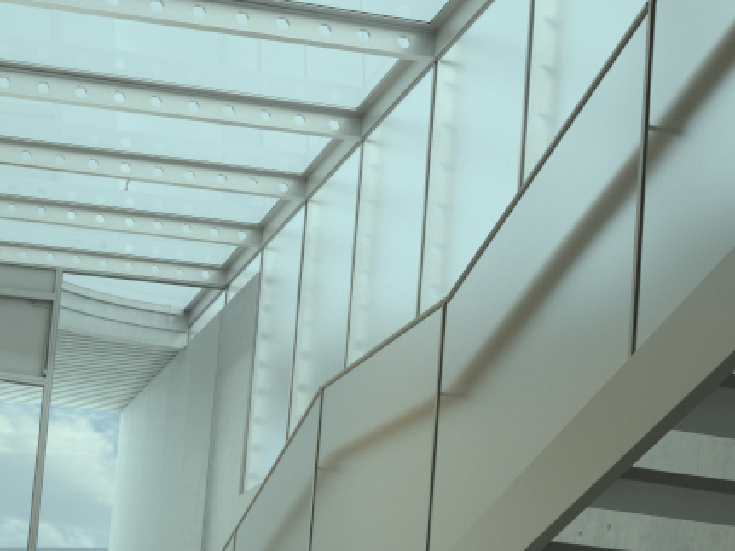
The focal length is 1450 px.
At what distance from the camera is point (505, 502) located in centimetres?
439

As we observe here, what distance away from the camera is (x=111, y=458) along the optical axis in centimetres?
1637

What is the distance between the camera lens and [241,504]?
14.8 meters

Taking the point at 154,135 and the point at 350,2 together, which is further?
the point at 154,135

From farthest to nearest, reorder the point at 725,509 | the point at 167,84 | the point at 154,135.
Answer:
1. the point at 154,135
2. the point at 167,84
3. the point at 725,509

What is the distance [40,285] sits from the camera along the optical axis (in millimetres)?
16669

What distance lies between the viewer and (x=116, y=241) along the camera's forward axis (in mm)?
16495

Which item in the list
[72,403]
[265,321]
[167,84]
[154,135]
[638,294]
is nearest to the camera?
[638,294]

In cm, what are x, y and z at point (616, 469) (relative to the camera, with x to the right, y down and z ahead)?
(65, 51, 379)

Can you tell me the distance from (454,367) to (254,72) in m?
7.21

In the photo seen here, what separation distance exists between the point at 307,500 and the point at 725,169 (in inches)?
136

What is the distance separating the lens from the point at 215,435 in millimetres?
16560

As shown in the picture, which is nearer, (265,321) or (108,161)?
(108,161)

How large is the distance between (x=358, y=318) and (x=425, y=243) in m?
1.48

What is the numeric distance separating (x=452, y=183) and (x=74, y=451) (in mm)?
7568

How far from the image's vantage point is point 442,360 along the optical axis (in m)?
5.20

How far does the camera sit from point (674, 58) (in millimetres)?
3947

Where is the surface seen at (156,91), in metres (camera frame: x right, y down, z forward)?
(-1.71, -1.43, 12.20)

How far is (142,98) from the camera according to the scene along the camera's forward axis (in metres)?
12.1

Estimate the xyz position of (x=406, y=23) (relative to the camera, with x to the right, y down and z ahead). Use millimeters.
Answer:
(272, -1747, 11031)

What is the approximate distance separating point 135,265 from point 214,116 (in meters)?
5.11

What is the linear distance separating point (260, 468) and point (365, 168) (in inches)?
139

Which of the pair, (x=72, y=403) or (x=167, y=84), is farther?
(x=72, y=403)
